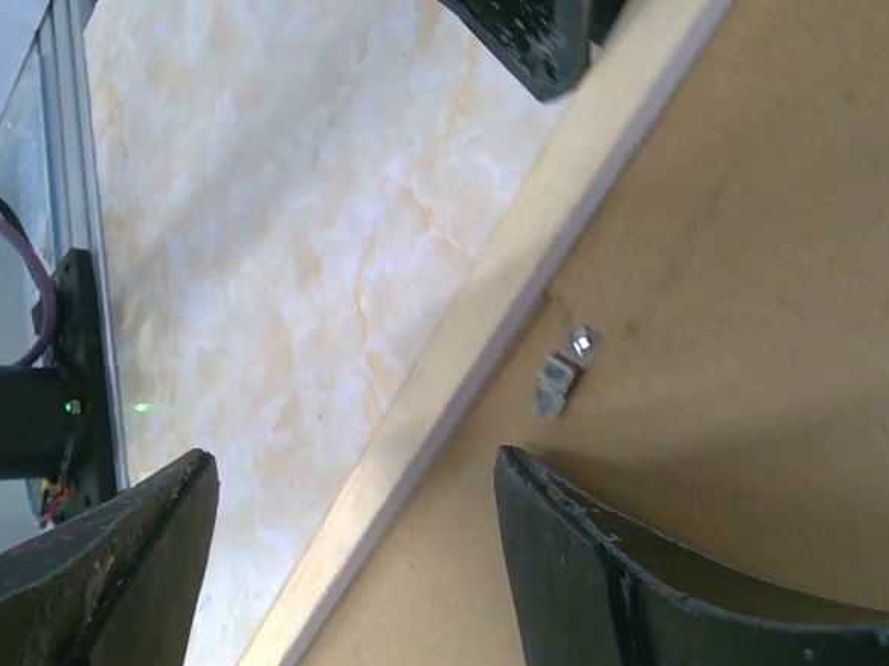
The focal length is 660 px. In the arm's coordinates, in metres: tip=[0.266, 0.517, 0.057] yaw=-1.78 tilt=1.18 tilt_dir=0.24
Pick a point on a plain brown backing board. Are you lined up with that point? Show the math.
Plain brown backing board: pixel (789, 422)
Where the gripper would land if lowered vertically: (420, 460)
Error right in the image ≈ 0.080 m
Error up in the image ≈ 0.008 m
Image right, in the arm's axes = (cos(yaw), sin(yaw)) = (cos(-1.78), sin(-1.78)) = (-0.208, -0.978)
Image up, in the arm's axes = (-sin(yaw), cos(yaw)) = (0.978, -0.208)
Move = error right × image right + error up × image up = 0.080 × (-0.208, -0.978) + 0.008 × (0.978, -0.208) = (-0.009, -0.080) m
Target = tip + move = (0.266, 0.517) + (-0.009, -0.080) = (0.257, 0.437) m
Distance to move = √((-0.009)² + (-0.080)²) = 0.081 m
Lined up (within 0.02 m)? 0.081 ≥ 0.02, so no
